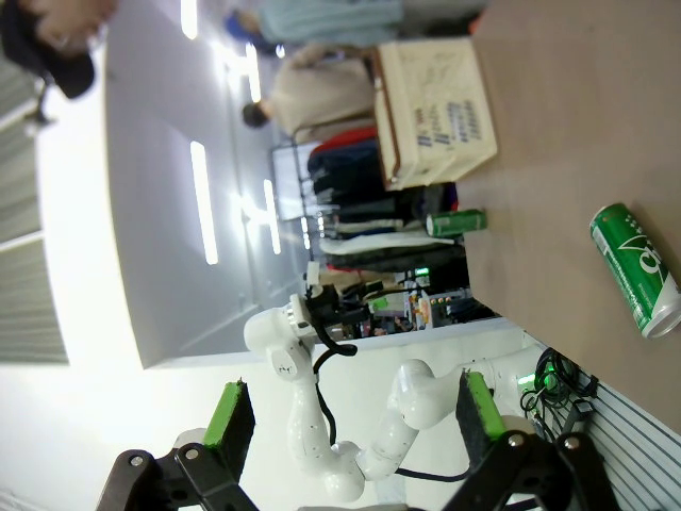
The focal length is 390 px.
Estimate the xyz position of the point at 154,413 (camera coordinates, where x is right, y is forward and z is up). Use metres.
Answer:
(-0.981, 1.757, -0.803)

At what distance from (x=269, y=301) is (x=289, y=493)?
2705 millimetres

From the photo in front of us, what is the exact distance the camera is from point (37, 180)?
186.6 cm

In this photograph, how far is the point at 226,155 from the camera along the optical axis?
3.817m

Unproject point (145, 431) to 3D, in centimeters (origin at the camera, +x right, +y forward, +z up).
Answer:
(-106.4, 176.5, -92.7)

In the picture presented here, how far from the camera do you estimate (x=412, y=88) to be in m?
0.714

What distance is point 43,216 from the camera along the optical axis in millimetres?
1854

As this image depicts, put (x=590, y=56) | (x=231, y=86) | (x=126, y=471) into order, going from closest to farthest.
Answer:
1. (x=126, y=471)
2. (x=590, y=56)
3. (x=231, y=86)

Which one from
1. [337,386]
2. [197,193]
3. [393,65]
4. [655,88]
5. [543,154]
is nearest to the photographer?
[655,88]

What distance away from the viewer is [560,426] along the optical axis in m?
0.737

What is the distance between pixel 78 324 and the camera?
1827 millimetres

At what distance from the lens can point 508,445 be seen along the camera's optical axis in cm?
9.3

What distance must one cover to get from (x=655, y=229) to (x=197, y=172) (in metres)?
3.251

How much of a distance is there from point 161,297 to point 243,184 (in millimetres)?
2269

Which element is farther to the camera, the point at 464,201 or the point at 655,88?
the point at 464,201

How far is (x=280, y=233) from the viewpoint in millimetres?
4883

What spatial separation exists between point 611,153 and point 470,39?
19.77 inches

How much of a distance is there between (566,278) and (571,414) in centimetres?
36.5

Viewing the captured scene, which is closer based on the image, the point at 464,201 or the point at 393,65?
the point at 393,65

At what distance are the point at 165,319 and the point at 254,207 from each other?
7.990ft

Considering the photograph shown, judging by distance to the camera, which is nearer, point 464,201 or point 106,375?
point 464,201

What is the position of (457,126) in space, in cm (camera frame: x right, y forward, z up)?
(22.7, 71.3, 26.5)

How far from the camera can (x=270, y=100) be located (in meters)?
2.250
